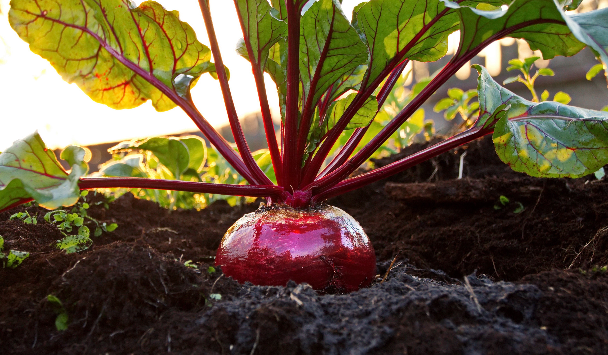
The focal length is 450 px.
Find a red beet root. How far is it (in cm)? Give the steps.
Position in the image: (299, 249)
Opposite edges: (220, 244), (374, 254)
Size in the image = sqrt((374 - 220)^2 + (254 - 244)^2) = 154 px
True size ≈ 7.6 cm
Distance from the camera = focal length * true size / size in the image = 450 * 7.6 / 154 = 22.2 cm
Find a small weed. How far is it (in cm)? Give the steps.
Position in the image: (78, 222)
Opposite edges: (59, 230), (117, 224)
Size in the image = sqrt((117 - 59)^2 + (230 - 224)^2) = 58 px
True size ≈ 3.2 cm
Distance from the camera = focal length * true size / size in the image = 450 * 3.2 / 58 = 24.8 cm
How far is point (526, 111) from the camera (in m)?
0.244
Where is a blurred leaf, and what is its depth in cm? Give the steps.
Position in the image: (121, 171)
Opposite edges: (101, 169), (143, 173)
Size in the image = sqrt((143 - 101)^2 + (173 - 169)^2) = 42 px
True size ≈ 3.3 cm
Distance from the camera = focal length * true size / size in the image = 450 * 3.3 / 42 = 35.4 cm
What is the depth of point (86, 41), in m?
0.244
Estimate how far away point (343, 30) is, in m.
0.207
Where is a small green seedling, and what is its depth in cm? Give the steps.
Position in the image: (532, 79)
Opposite edges: (509, 61), (568, 103)
Size in the image = sqrt((568 - 509)^2 + (103 - 61)^2) = 72 px
True size ≈ 6.0 cm
Distance from the camera = focal length * true size / size in the image = 450 * 6.0 / 72 = 37.5 cm
